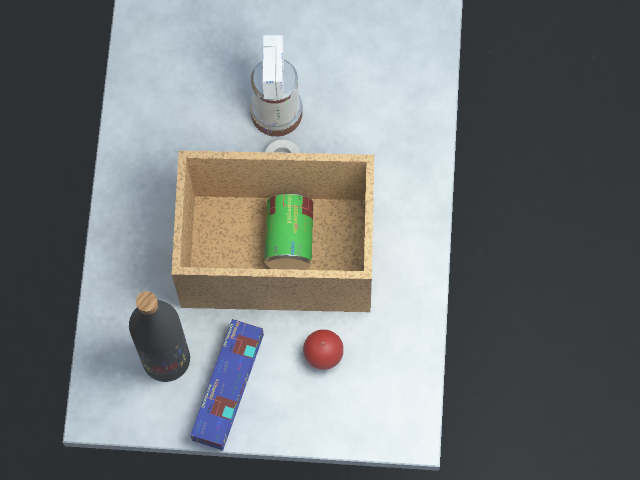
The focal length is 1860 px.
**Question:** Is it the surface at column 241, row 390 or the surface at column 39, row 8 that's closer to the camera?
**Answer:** the surface at column 241, row 390

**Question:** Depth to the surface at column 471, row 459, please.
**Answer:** 3.64 metres

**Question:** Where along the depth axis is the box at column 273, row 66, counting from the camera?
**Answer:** 2.84 metres

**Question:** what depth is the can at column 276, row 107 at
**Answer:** 2.93 metres

